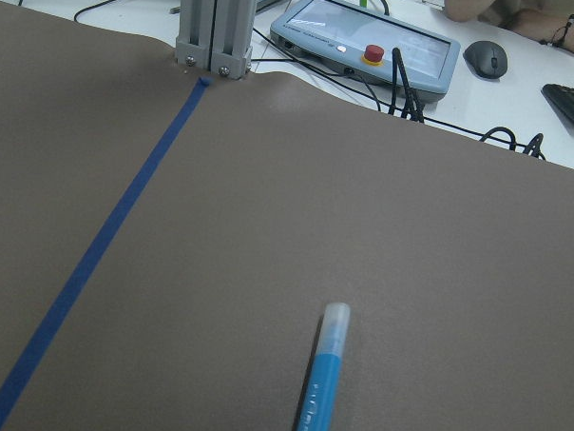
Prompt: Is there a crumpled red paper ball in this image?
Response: No

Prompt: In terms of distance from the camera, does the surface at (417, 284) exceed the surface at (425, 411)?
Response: Yes

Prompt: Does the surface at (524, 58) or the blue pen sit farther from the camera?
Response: The surface at (524, 58)

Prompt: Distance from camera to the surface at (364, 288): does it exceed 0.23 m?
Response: Yes

